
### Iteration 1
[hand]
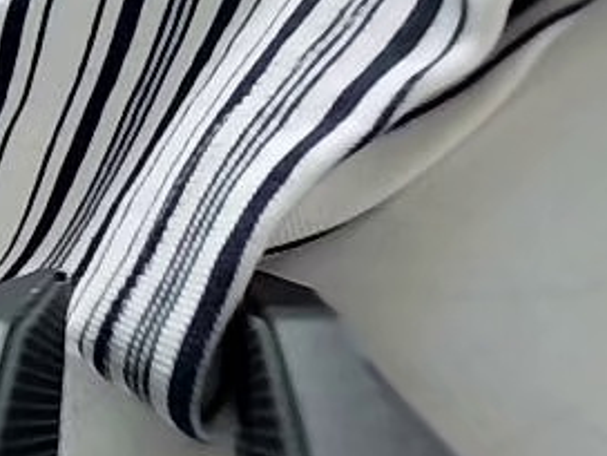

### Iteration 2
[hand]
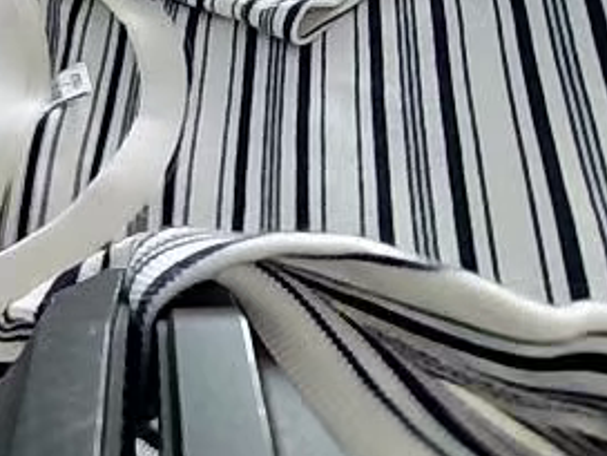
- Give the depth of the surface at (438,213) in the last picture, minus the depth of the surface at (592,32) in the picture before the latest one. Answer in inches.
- 3.2 inches
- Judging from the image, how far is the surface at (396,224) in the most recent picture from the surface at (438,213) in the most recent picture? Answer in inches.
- Roughly 0.4 inches
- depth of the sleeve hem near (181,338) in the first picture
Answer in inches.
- Roughly 3.3 inches
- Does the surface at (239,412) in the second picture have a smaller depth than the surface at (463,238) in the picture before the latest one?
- Yes
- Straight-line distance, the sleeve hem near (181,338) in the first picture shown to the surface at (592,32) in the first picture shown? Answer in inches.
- Roughly 2.5 inches
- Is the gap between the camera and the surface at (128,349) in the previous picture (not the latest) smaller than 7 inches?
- Yes
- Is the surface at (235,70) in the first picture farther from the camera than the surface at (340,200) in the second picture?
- No
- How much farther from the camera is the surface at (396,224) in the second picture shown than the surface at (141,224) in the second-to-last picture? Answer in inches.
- 3.1 inches
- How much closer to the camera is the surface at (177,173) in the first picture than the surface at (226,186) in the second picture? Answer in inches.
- 3.6 inches
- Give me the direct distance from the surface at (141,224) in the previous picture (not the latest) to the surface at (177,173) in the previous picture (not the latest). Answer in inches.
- Roughly 0.4 inches
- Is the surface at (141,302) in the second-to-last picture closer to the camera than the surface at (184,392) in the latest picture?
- No
